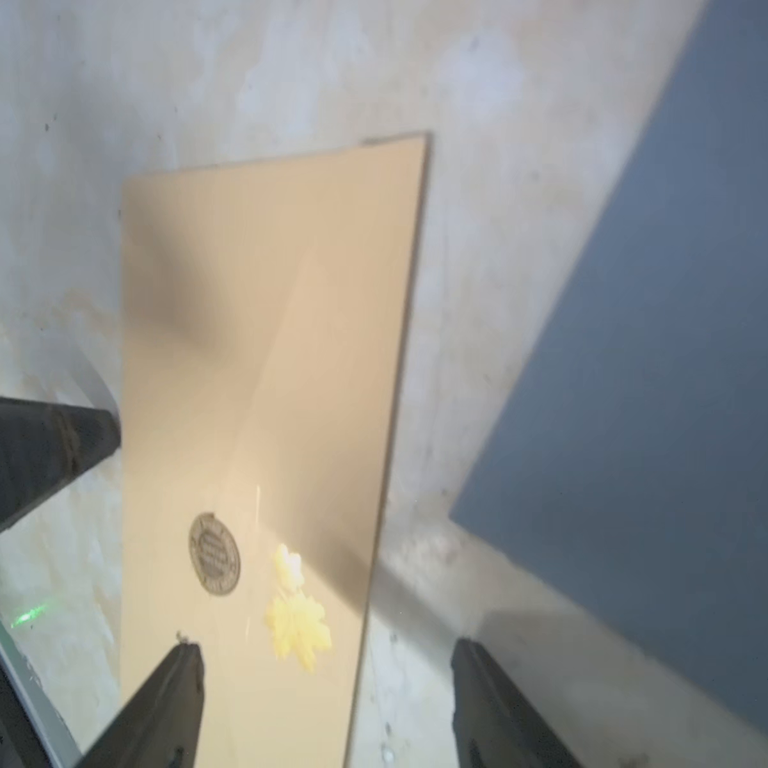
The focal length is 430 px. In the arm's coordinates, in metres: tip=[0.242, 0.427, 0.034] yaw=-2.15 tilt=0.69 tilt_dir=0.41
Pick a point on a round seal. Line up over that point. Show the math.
Round seal: pixel (211, 542)
Going straight down, the gripper lands at: (369, 616)
Offset right in the picture ≈ -0.057 m
Offset up in the picture ≈ 0.005 m
Picture right, in the arm's axes = (cos(yaw), sin(yaw)) = (cos(-2.15), sin(-2.15)) = (-0.547, -0.837)
Picture up, in the arm's axes = (-sin(yaw), cos(yaw)) = (0.837, -0.547)
Move = offset right × picture right + offset up × picture up = -0.057 × (-0.547, -0.837) + 0.005 × (0.837, -0.547) = (0.035, 0.045) m
Goal = tip + move = (0.242, 0.427) + (0.035, 0.045) = (0.277, 0.472) m
Length of the move = √(0.035² + 0.045²) = 0.057 m
Lined up before the move (within 0.02 m)? 0.057 ≥ 0.02, so no
